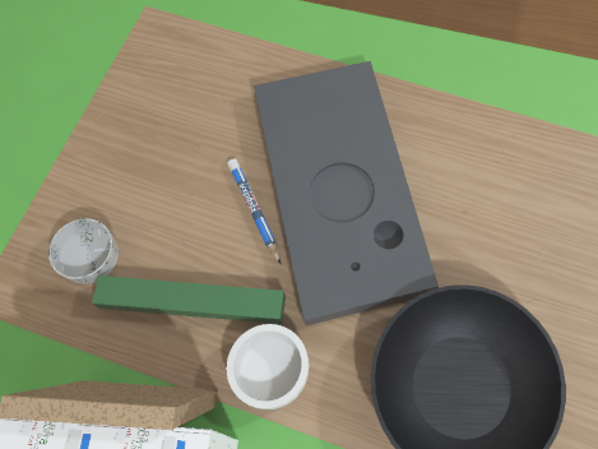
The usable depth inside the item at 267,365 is 0.021 meters.
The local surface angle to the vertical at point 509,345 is 49°.
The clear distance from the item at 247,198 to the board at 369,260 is 0.008 meters.
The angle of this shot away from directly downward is 20°.
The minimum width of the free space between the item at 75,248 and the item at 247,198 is 0.103 meters.
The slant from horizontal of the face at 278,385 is 0°.
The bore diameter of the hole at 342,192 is 0.051 meters.
